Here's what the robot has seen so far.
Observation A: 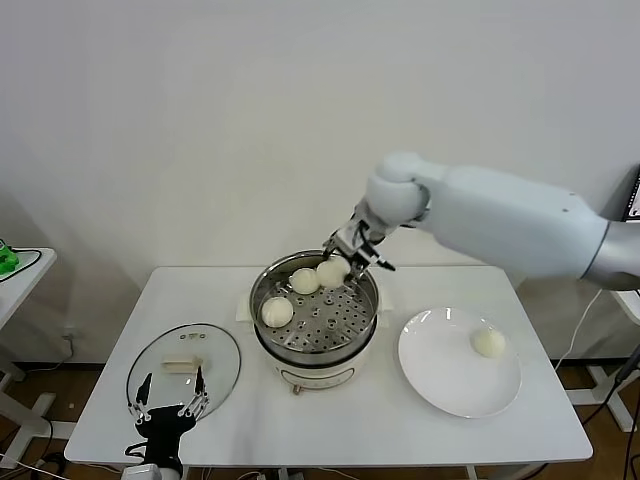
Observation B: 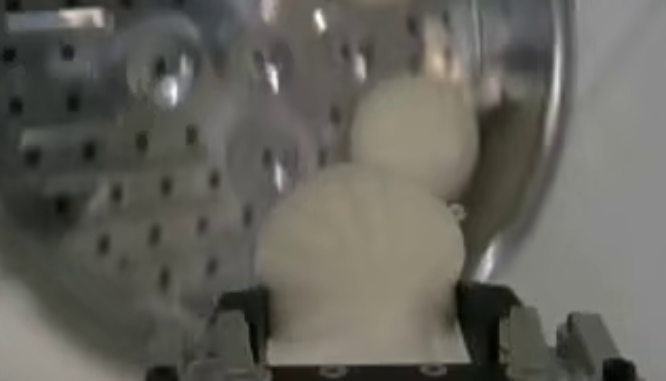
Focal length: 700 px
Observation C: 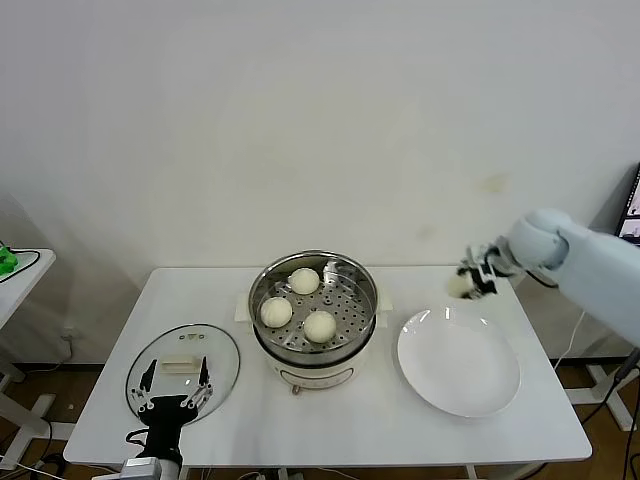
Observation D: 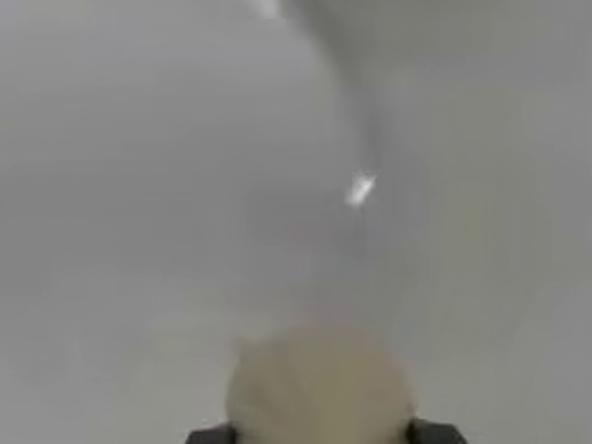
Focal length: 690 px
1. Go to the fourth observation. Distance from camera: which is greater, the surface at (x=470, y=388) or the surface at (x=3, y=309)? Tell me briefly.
That would be the surface at (x=470, y=388).
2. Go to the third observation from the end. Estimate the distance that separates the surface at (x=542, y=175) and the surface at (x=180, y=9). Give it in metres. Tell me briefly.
0.200 meters
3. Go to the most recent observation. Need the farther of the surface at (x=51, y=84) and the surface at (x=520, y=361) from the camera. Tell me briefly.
The surface at (x=520, y=361) is the more distant one.
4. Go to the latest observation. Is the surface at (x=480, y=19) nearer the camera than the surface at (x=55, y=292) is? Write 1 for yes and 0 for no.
0
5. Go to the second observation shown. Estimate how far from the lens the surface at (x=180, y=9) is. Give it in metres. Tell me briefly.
Roughly 0.334 meters.
